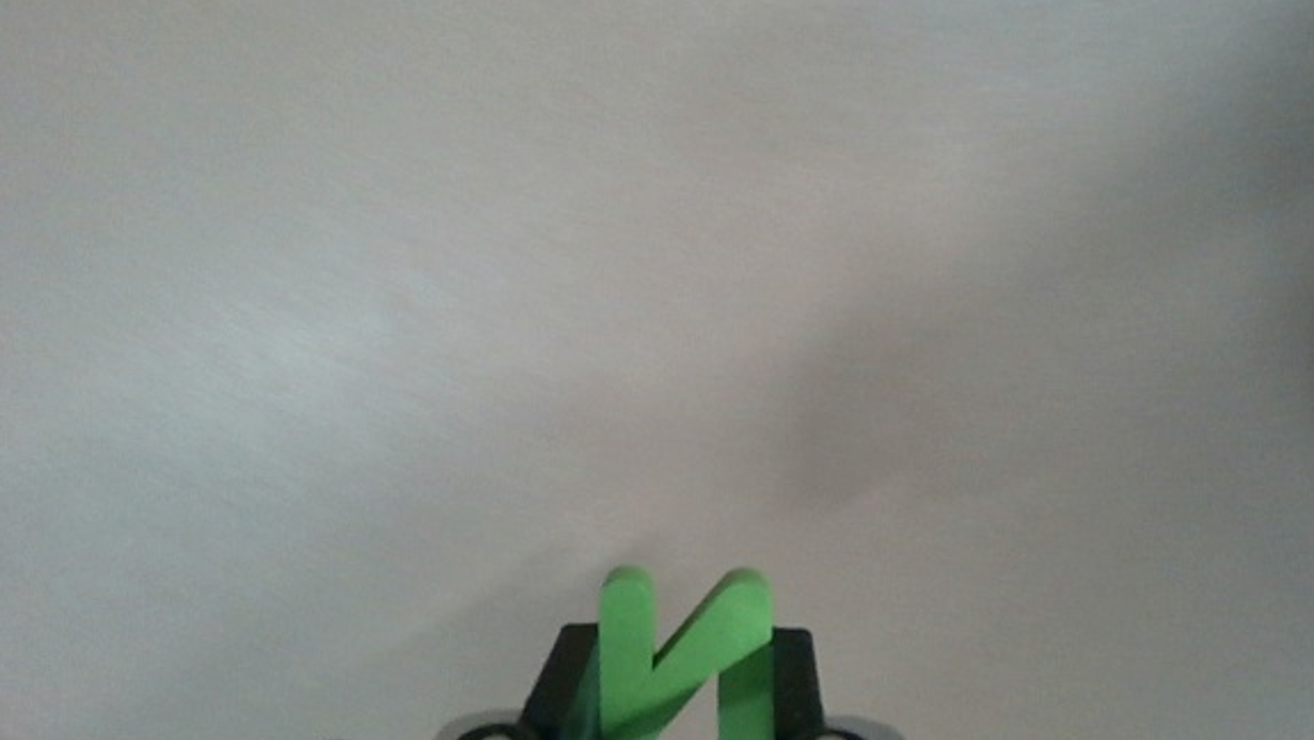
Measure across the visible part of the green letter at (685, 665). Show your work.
Physical size ≈ 2.8 cm
Edges: (598, 665), (772, 665)
Size in the image = 772 − 598 = 174 px
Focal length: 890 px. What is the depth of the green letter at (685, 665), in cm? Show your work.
Depth = focal length × physical size ÷ size in the image = 890 × 2.8 ÷ 174 = 14.3 cm
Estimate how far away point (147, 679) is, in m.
0.229
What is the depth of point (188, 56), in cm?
20.1
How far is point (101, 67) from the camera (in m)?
0.201
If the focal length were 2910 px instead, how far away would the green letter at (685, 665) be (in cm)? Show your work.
Depth = focal length × physical size ÷ size in the image = 2910 × 2.8 ÷ 174 = 46.8 cm
